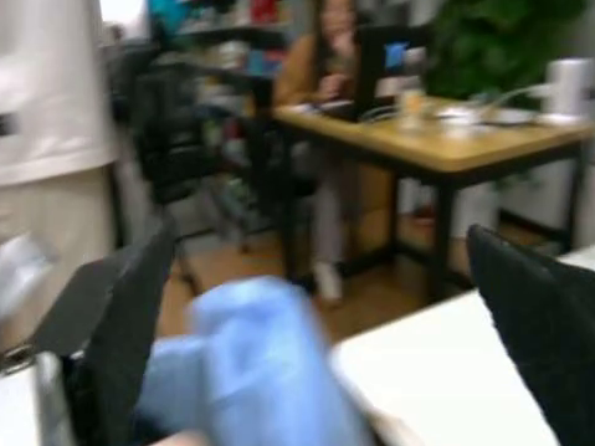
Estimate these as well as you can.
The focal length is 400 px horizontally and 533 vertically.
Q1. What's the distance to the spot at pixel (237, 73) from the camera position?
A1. 105 inches

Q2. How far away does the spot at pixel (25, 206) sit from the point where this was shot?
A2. 28 inches

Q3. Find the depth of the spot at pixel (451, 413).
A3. 13 inches

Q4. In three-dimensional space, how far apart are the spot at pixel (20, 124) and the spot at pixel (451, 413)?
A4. 30 inches

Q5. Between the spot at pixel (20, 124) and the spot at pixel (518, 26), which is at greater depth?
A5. The spot at pixel (518, 26)

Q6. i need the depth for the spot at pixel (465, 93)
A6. 95 inches

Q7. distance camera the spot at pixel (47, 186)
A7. 29 inches

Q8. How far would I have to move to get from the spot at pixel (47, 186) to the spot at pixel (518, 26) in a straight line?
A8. 94 inches

